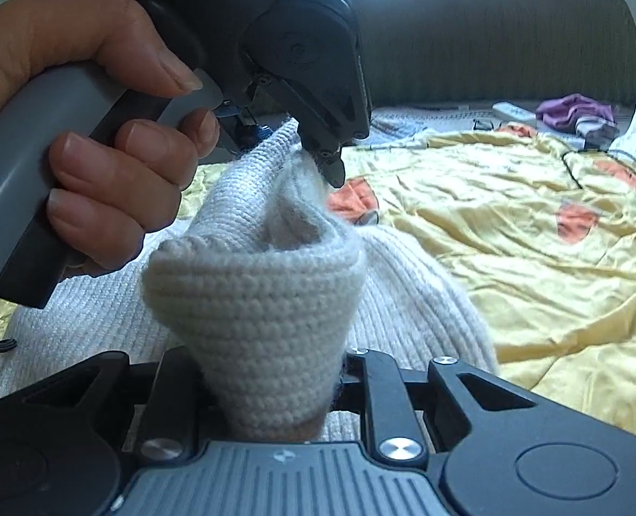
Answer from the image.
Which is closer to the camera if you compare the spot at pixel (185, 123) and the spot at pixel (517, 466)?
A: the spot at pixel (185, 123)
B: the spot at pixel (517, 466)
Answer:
B: the spot at pixel (517, 466)
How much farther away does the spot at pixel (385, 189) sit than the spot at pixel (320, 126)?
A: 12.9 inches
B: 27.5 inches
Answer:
A: 12.9 inches
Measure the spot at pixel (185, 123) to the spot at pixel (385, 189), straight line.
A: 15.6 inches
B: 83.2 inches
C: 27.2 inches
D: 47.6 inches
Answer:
A: 15.6 inches
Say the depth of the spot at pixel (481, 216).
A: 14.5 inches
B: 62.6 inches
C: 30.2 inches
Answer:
A: 14.5 inches
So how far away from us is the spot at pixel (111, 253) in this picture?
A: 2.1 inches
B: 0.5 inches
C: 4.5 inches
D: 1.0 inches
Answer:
C: 4.5 inches
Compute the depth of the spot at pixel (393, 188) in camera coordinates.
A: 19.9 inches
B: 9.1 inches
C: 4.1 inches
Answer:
A: 19.9 inches
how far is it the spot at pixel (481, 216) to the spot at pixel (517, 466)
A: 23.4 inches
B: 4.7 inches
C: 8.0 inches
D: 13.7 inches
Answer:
D: 13.7 inches
